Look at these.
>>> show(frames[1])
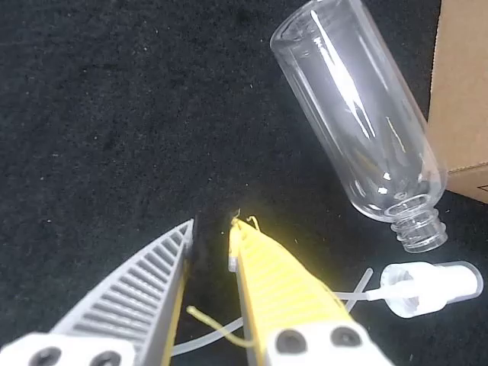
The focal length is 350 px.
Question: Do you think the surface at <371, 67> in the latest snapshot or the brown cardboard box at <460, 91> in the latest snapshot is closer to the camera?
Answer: the surface at <371, 67> in the latest snapshot

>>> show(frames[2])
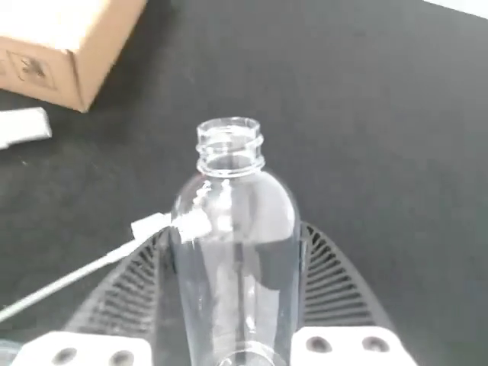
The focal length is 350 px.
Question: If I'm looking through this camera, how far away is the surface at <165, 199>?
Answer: ~211 millimeters

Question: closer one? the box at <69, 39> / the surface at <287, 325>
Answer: the surface at <287, 325>

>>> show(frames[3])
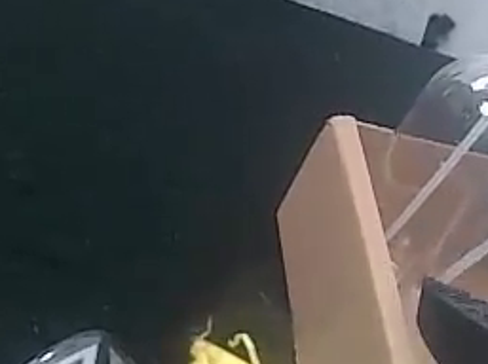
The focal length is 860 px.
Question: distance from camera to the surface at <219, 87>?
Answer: ~362 millimeters

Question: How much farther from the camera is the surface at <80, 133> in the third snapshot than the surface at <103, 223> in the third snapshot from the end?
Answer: 166 millimeters

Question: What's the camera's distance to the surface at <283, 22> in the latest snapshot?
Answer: ~423 millimeters

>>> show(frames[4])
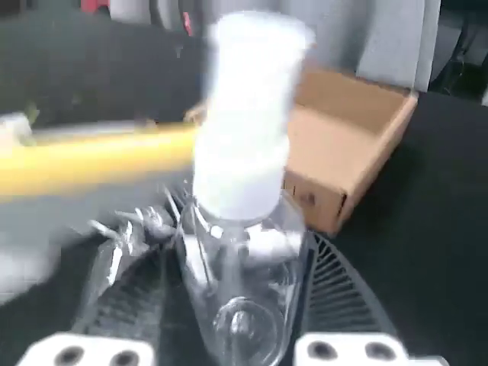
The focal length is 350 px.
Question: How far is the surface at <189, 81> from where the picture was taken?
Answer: ~404 millimeters

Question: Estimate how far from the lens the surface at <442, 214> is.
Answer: ~271 millimeters

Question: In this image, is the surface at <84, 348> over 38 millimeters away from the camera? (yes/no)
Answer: yes

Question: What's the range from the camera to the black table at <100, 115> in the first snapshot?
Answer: ~152 millimeters

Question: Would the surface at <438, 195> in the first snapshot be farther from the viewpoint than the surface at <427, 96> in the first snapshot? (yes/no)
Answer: no

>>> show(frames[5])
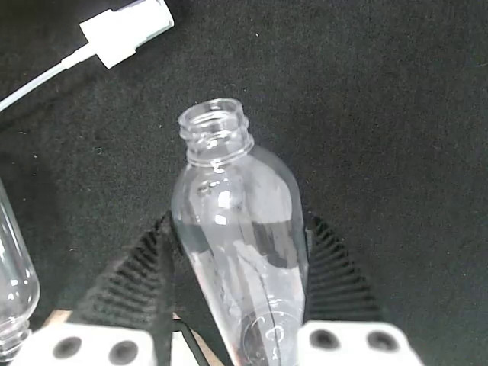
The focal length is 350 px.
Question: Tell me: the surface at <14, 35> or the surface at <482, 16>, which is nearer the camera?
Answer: the surface at <14, 35>

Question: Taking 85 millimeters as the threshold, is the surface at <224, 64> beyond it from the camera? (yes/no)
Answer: yes

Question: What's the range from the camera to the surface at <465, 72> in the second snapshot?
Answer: ~318 millimeters

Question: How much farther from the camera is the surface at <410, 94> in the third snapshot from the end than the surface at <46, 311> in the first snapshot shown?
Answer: 289 millimeters

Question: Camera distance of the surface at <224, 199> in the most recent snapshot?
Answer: ~119 millimeters

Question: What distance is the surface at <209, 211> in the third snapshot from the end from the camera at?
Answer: ~308 millimeters

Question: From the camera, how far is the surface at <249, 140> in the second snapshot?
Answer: ~108 millimeters

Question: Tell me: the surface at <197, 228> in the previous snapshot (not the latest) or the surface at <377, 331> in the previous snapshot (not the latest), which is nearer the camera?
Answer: the surface at <377, 331> in the previous snapshot (not the latest)

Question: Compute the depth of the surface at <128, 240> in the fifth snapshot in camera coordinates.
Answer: ~198 millimeters

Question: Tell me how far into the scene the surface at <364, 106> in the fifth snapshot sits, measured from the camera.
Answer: ~206 millimeters

